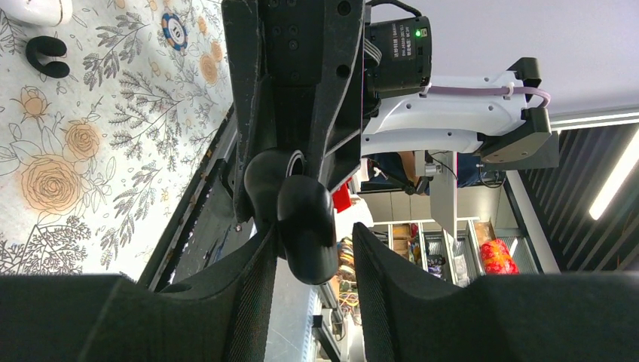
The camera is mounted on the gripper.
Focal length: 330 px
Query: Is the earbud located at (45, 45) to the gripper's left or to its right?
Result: From what I can see, left.
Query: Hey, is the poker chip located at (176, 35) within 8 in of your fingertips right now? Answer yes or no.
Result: No
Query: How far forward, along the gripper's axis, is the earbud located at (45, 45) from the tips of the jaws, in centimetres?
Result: 12.7 cm.
